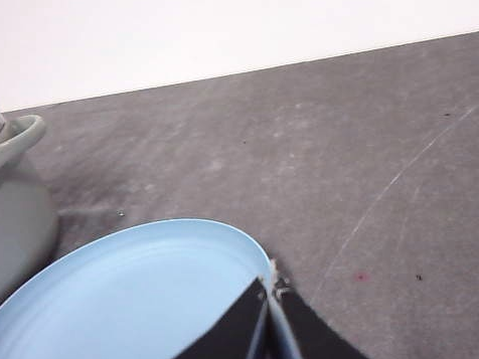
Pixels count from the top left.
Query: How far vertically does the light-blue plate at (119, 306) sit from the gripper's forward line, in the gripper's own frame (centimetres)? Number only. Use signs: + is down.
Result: +11.8
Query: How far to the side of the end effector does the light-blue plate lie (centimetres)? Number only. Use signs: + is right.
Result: -10.8
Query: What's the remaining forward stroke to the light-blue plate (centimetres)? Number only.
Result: 16.3
